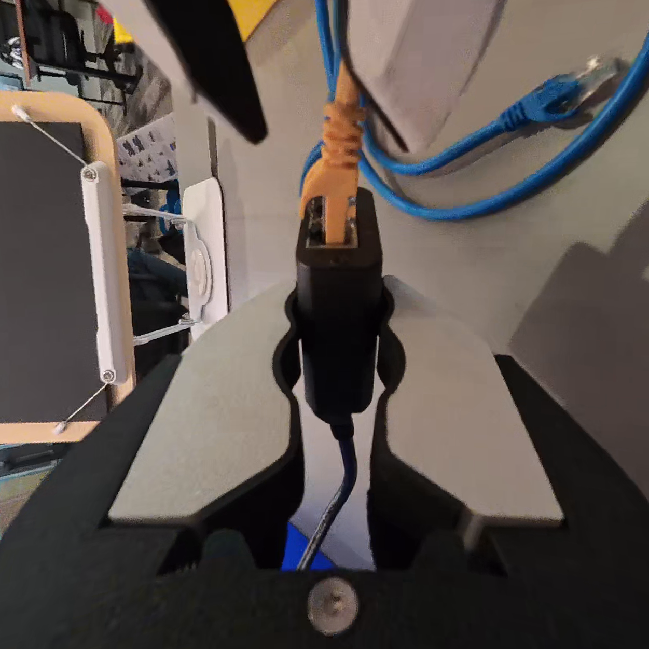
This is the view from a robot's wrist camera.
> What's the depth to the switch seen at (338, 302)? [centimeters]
10.3 cm
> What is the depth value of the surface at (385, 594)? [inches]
2.0 in
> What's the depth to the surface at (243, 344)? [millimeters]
98 mm
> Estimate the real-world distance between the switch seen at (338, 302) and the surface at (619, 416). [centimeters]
12.2 cm
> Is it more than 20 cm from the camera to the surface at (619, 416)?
no
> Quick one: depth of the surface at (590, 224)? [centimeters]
15.1 cm
